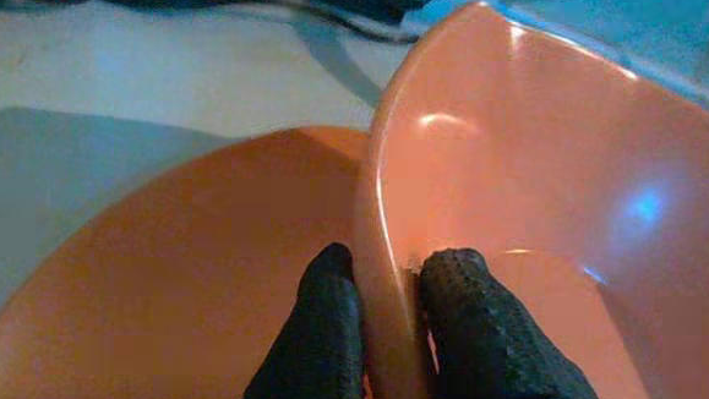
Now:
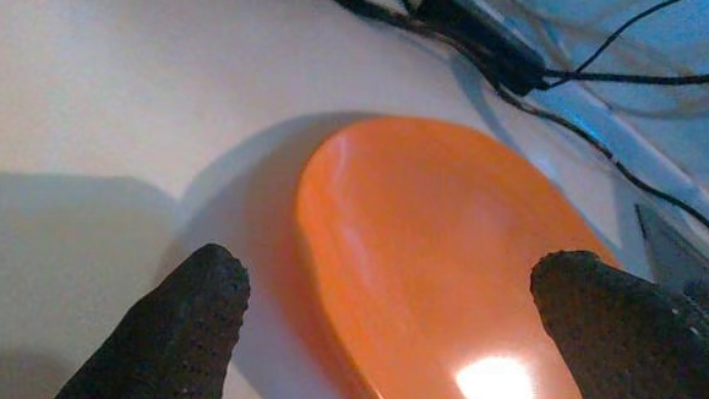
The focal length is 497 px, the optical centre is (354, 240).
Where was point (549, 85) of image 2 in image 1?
[423, 1]
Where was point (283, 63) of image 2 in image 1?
[13, 140]
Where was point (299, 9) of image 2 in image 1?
[47, 39]
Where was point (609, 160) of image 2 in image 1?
hidden
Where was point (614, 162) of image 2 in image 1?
hidden
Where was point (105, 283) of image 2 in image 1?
out of view
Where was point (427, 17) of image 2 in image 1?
out of view
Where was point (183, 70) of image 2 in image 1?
out of view
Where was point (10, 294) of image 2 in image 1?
out of view
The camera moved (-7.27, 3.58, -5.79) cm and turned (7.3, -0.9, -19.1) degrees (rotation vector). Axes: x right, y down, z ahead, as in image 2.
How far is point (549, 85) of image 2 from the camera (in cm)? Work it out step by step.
Match in image 1: (423, 1)
Lens distortion: small
Without the rotation = (423, 1) rotated by (-7.3, 0.9, 19.1) degrees = (488, 108)
Disparity in x = 488 - 549 = -61 px
Pixels from centre = 488 - 354 = 134 px
Depth = (focal length * move right - pixels from centre * move ahead) / disparity = (497 * (-7.27) - 134 * (-5.79)) / (-61) = (-3613.19 - (-775.86)) / (-61) = -2837.33 / (-61) = 46.5 cm
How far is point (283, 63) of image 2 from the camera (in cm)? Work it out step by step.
Match in image 1: (13, 140)
Lens distortion: small
Without the rotation = (13, 140) rotated by (-7.3, 0.9, 19.1) degrees = (73, 104)
Disparity in x = 73 - 283 = -210 px
Pixels from centre = 73 - 354 = -281 px
Depth = (focal length * move right - pixels from centre * move ahead) / disparity = (497 * (-7.27) - (-281) * (-5.79)) / (-210) = (-3613.19 - 1626.99) / (-210) = -5240.18 / (-210) = 25.0 cm
